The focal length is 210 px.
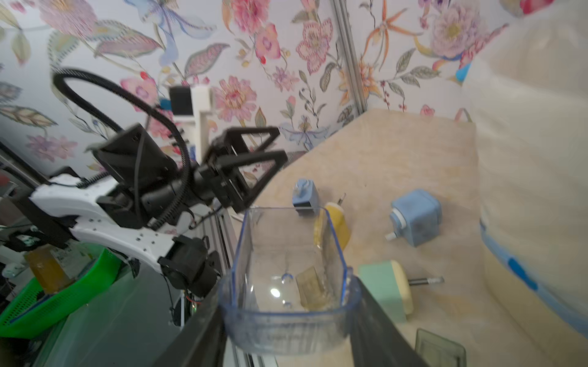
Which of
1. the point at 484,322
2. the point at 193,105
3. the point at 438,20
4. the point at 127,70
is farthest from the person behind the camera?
the point at 127,70

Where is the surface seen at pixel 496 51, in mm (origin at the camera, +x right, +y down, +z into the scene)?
(185, -102, 181)

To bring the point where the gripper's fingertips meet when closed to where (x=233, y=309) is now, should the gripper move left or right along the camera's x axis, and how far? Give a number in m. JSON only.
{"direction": "left", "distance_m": 0.020}

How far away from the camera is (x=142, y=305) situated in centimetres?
58.4

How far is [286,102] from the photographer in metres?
0.787

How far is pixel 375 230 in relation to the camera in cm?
45.3

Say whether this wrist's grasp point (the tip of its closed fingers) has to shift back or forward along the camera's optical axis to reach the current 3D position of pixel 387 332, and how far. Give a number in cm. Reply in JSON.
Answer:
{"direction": "back", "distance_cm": 3.1}

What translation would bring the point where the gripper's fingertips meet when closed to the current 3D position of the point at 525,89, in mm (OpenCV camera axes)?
(159, -104, 42)

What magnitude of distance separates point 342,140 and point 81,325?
1.016 m

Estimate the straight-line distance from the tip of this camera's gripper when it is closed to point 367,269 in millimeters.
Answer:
271

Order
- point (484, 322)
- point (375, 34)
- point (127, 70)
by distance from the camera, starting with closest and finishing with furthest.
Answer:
point (484, 322)
point (127, 70)
point (375, 34)

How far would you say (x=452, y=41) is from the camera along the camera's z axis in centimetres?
50.5

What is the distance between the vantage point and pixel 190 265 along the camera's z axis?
0.420 m

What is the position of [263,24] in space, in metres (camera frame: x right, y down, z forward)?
(-0.077, -0.462, 0.670)

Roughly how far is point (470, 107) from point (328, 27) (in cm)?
73.0

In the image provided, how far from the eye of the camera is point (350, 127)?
83.0 cm

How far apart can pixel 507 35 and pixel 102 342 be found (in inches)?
37.09

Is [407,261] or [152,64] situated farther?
[152,64]

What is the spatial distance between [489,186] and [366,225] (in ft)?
0.915

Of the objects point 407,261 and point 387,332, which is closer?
point 387,332

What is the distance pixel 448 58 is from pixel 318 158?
44.2 centimetres

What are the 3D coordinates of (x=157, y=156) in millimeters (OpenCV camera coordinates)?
(-162, -23, 256)

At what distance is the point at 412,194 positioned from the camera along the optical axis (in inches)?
15.12

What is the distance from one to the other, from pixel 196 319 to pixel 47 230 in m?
0.467

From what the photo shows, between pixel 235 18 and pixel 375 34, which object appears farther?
pixel 375 34

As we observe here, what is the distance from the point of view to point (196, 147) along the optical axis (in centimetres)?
24.5

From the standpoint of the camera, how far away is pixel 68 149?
1.883 feet
